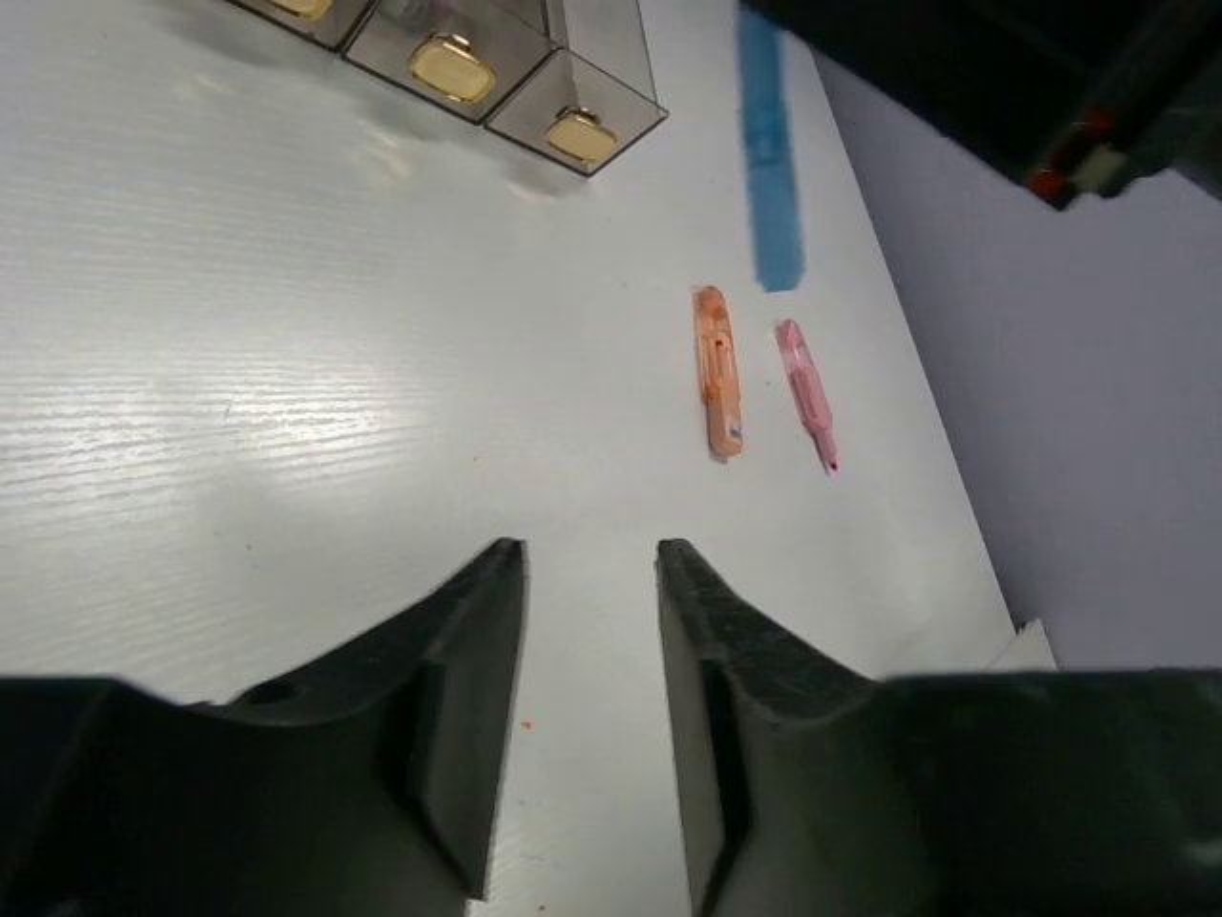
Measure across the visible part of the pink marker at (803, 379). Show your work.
Physical size: about 11.8 cm
Endpoints: (784, 320), (834, 470)
Apparent size = sqrt((834 - 784)^2 + (470 - 320)^2) = 158 px
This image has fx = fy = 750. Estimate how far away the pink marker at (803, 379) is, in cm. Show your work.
Distance from the camera = focal length * physical size / apparent size = 750 * 11.8 / 158 = 56.0 cm
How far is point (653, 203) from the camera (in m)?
0.490
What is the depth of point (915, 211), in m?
0.800
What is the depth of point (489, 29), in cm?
33.5
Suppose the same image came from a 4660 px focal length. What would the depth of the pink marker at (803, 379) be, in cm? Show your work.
Distance from the camera = focal length * physical size / apparent size = 4660 * 11.8 / 158 = 348.0 cm
